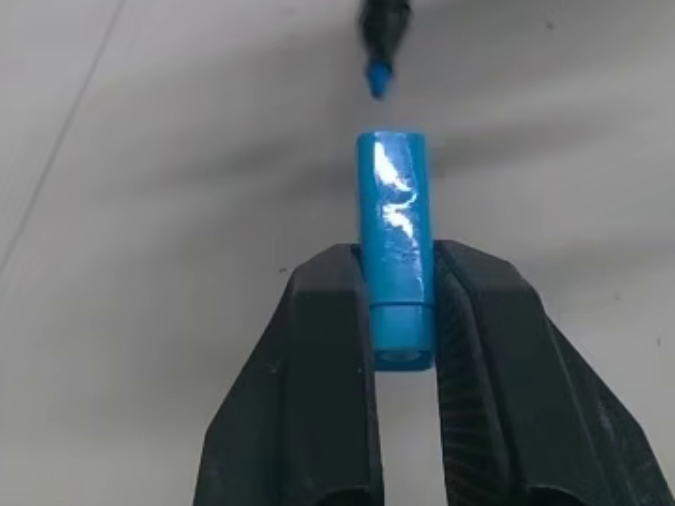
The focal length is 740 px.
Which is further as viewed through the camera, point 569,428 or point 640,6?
point 640,6

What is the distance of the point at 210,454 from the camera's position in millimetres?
68

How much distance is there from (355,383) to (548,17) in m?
0.215

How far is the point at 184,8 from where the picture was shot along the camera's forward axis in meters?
0.355

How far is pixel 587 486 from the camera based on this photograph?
0.062 m

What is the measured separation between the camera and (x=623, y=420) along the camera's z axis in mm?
70

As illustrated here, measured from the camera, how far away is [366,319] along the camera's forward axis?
0.080 metres

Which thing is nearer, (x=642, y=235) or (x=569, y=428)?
(x=569, y=428)

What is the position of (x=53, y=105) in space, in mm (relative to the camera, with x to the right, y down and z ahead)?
(-136, -71, 348)

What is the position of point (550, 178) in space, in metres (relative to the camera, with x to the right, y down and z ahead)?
(0.061, -0.021, 0.212)

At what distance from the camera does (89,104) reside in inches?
13.19

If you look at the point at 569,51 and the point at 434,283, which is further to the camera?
the point at 569,51

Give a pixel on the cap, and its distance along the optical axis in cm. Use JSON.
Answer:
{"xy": [394, 229], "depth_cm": 10.2}

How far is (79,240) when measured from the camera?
278 millimetres

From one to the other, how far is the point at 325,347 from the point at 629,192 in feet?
0.496

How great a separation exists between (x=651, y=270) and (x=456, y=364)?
0.121 metres

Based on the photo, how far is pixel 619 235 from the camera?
193 mm
